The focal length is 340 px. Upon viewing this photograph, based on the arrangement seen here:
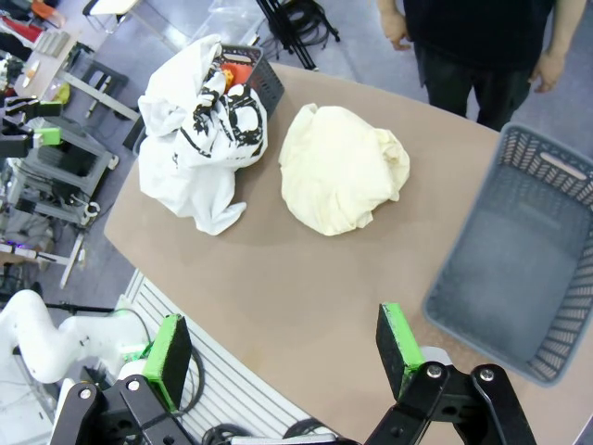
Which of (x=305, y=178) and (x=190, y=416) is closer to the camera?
(x=305, y=178)

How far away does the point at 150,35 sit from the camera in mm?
2604

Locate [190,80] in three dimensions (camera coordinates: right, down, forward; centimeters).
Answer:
(-18.3, -25.7, 51.9)

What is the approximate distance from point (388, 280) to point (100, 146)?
2.309 meters

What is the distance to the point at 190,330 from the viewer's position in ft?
2.698

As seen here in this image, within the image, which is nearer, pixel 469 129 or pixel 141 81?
pixel 469 129

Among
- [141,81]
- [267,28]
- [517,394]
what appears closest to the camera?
[517,394]

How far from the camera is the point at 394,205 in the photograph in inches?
22.01

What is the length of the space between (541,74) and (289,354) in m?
0.826

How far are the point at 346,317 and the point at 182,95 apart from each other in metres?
0.464

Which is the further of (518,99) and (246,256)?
(518,99)

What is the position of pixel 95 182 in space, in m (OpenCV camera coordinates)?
(-1.480, -0.355, 2.158)

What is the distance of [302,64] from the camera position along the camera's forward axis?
1630 millimetres

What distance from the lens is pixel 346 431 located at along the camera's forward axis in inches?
19.96

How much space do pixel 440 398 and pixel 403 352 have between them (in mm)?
22

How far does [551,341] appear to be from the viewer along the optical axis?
38.1 cm

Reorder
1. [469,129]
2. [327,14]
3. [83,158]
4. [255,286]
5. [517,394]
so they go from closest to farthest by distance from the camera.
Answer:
[517,394]
[469,129]
[255,286]
[327,14]
[83,158]

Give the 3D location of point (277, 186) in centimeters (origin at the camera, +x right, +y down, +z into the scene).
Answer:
(-3.9, -8.5, 65.6)

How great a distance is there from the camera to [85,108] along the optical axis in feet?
8.935

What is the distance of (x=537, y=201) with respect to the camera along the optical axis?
455 millimetres

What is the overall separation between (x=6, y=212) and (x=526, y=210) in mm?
3352

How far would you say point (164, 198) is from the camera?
1.972ft

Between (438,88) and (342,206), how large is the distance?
0.517 m
